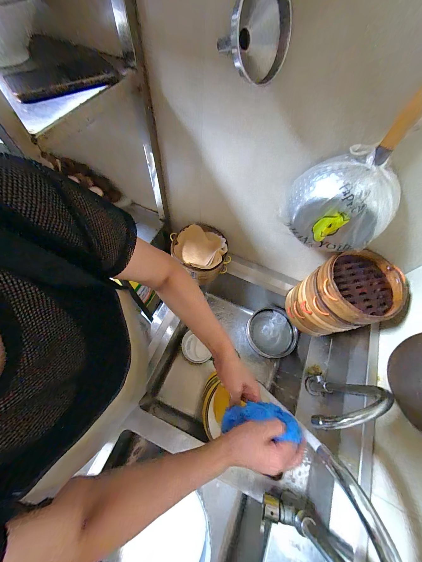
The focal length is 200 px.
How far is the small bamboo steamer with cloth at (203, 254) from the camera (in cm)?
69.4
